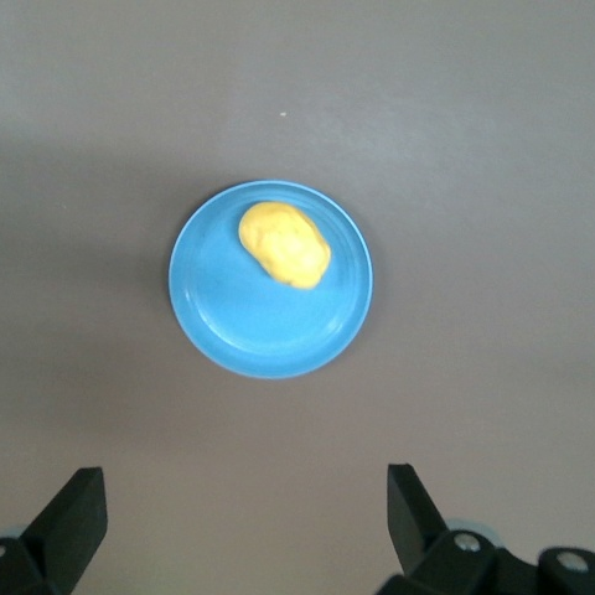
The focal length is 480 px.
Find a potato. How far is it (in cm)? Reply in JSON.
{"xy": [283, 244], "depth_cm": 41.9}
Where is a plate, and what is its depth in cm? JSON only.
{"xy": [263, 329], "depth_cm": 48.9}
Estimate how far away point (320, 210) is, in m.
0.450
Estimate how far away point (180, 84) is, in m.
0.433
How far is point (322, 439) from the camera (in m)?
0.531
